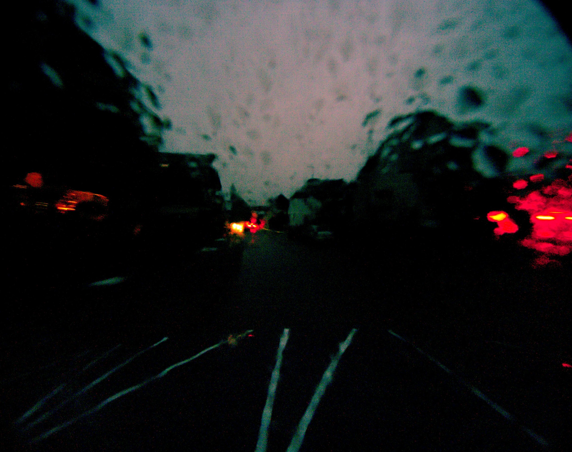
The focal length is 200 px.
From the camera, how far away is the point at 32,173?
705cm

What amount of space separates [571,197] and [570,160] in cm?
1973

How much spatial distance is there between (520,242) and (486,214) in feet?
6.61

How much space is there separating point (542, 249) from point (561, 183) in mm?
18903

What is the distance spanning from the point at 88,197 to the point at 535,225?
2752cm

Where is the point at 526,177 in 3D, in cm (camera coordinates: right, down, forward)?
(3642, -772, 3051)

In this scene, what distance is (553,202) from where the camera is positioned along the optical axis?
64.2ft

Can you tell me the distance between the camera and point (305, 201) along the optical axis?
106ft

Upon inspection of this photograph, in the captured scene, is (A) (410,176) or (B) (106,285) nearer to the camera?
(B) (106,285)

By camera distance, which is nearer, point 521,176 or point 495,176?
point 495,176

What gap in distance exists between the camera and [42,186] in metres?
7.35

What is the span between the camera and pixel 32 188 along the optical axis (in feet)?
23.5

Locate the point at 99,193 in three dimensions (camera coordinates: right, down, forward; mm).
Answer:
(-8920, -1669, 9561)

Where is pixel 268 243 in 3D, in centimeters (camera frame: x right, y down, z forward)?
(-168, 132, 1763)

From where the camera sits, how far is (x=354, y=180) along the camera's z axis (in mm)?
14785

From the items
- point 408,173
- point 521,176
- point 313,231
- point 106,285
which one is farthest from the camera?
point 521,176

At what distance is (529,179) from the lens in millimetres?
30204

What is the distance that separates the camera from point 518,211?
25098 millimetres

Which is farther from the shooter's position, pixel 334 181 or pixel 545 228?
pixel 334 181

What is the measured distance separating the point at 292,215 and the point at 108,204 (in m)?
25.5

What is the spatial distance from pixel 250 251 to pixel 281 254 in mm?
2604

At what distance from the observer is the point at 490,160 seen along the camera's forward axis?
29.8 feet

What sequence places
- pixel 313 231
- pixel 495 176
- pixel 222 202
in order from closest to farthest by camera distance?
pixel 495 176 → pixel 313 231 → pixel 222 202
